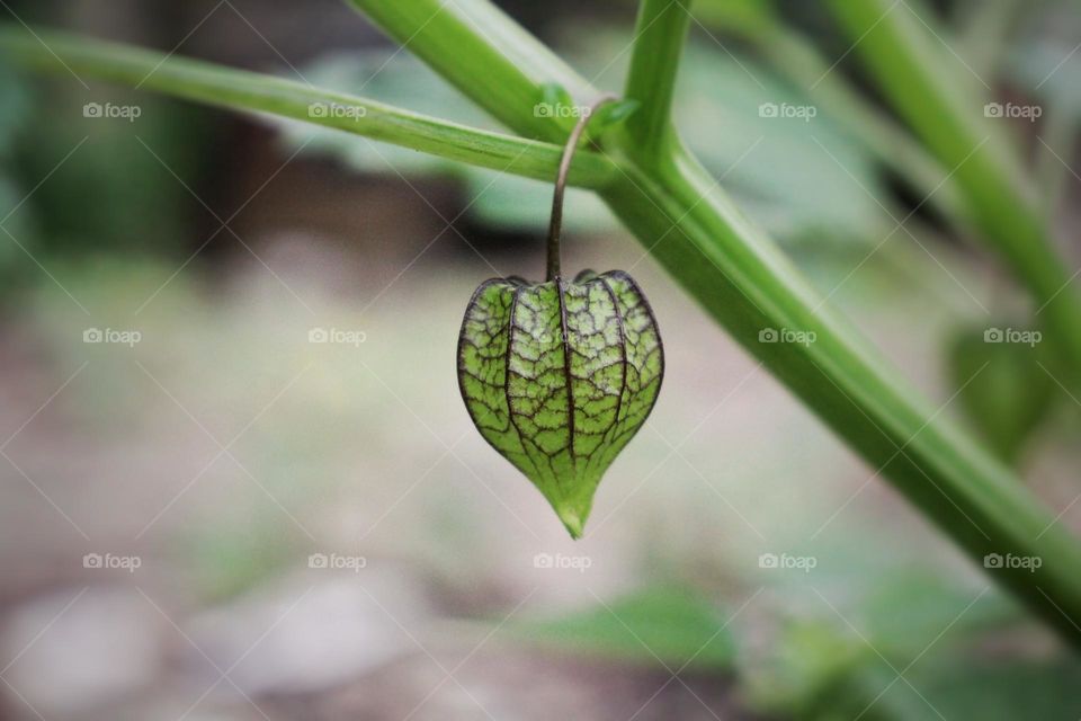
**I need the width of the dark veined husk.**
Around 2.2 centimeters across.

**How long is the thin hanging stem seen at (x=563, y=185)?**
close to 2.0 centimeters

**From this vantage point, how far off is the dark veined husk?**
Roughly 16.1 centimeters from the viewpoint.

